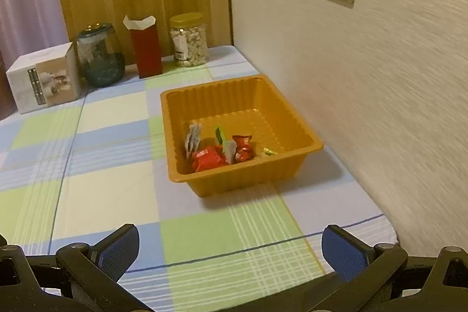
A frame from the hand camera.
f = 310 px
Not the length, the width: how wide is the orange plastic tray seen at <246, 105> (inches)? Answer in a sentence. The orange plastic tray seen at <246, 105> measures 8.4 inches across.
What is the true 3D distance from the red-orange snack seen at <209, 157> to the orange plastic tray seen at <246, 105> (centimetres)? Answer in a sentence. The distance separating the red-orange snack seen at <209, 157> and the orange plastic tray seen at <246, 105> is roughly 24.2 centimetres.
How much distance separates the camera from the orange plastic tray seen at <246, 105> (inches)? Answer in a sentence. Relative to the camera, the orange plastic tray seen at <246, 105> sits at a depth of 25.0 inches.
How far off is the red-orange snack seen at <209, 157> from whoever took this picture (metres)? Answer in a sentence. The estimated depth of the red-orange snack seen at <209, 157> from the camera is 0.425 metres.
